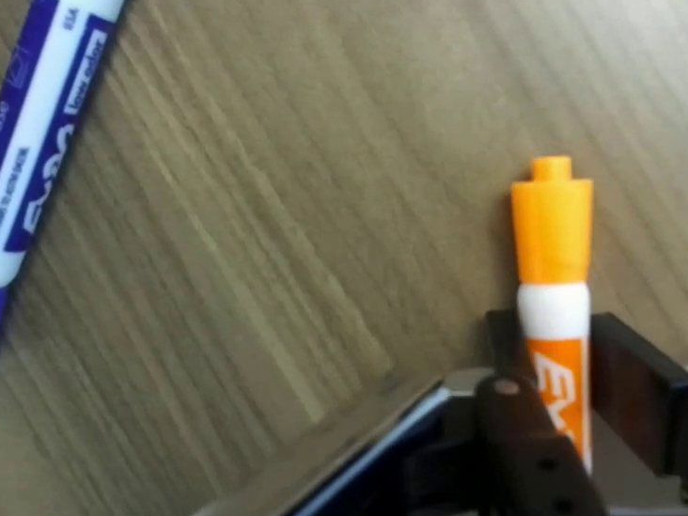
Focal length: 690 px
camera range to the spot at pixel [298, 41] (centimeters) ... 17.5
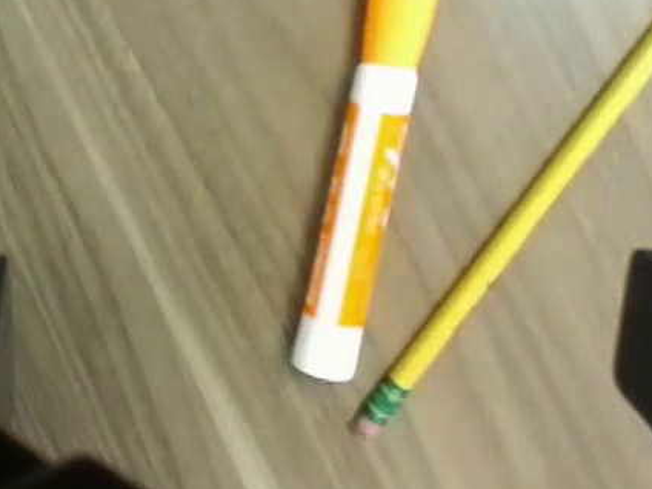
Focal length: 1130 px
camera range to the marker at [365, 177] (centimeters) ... 32.7
